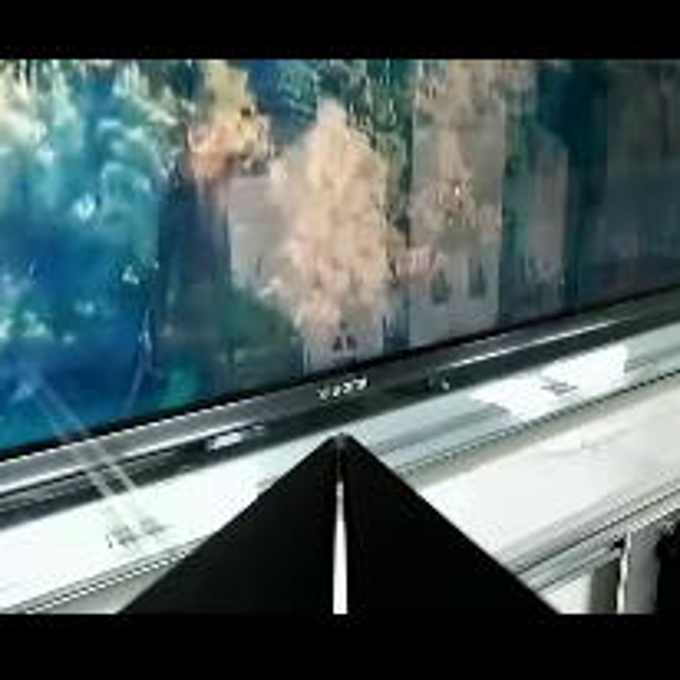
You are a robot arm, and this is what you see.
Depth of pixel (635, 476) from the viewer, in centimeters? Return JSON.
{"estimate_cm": 52.4}

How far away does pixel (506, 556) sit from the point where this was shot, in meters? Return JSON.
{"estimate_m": 0.465}

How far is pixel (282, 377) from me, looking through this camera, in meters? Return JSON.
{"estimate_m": 0.339}

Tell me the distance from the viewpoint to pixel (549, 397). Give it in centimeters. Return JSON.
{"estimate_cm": 45.0}

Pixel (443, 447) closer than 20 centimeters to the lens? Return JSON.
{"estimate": false}

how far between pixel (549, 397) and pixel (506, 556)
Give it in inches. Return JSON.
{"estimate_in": 3.8}

